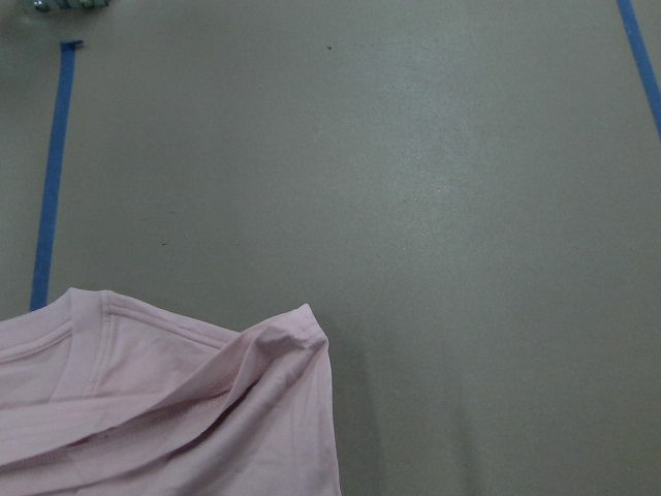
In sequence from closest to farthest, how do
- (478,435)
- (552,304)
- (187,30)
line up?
(478,435) < (552,304) < (187,30)

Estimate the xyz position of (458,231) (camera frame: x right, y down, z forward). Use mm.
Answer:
(78, -9, 293)

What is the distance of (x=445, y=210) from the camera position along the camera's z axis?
0.30 metres

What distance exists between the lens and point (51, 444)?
25.8 centimetres

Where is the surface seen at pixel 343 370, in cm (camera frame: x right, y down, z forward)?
(0.6, 7.0, 26.8)

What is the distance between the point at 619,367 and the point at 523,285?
67 mm

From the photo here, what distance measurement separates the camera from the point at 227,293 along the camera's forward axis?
284 mm

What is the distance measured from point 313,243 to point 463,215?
95 millimetres

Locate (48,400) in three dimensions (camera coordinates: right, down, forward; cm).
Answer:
(-15.8, 8.6, 26.6)

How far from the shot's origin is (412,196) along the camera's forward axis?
30.1cm

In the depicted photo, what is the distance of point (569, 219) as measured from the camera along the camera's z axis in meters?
0.29

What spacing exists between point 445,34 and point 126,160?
0.24 m

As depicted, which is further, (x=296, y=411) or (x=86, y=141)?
(x=86, y=141)

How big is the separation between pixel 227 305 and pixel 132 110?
154 millimetres

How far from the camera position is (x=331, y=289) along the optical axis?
283 mm

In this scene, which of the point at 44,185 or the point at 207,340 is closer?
the point at 207,340

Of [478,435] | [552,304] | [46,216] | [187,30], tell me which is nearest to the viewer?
[478,435]

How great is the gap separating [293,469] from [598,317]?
191 mm

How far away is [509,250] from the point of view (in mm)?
289

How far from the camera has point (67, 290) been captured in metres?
0.29

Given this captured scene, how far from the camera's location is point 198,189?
1.002 feet

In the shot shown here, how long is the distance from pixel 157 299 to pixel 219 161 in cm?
9.6

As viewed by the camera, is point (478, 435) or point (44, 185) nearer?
point (478, 435)
